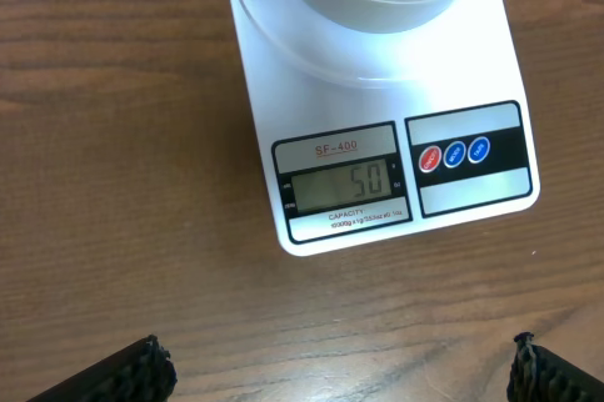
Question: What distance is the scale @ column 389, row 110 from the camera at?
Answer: 21.8 cm

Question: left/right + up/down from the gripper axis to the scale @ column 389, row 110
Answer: 2.5 cm to the right, 3.2 cm up

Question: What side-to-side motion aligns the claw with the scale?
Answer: 2.5 cm to the right

